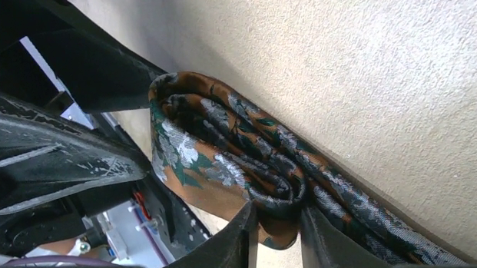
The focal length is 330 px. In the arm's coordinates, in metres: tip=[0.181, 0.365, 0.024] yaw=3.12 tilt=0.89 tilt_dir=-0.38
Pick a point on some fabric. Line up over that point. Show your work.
Fabric: pixel (230, 159)
Where the gripper would land: (279, 207)
Gap right in the image ~ -0.018 m
Gap up in the image ~ 0.021 m
Image right, in the arm's axes = (cos(yaw), sin(yaw)) = (cos(3.12), sin(3.12)) = (-1.000, 0.022)
Image up, in the arm's axes = (-sin(yaw), cos(yaw)) = (-0.022, -1.000)
Move = gap right * image right + gap up * image up = -0.018 * (-1.000, 0.022) + 0.021 * (-0.022, -1.000) = (0.018, -0.021) m
Target = tip + move = (0.181, 0.365) + (0.018, -0.021) = (0.199, 0.344) m
Length of the move = sqrt(0.018**2 + (-0.021)**2) = 0.028 m
Already lined up (within 0.02 m)? 0.028 >= 0.02, so no
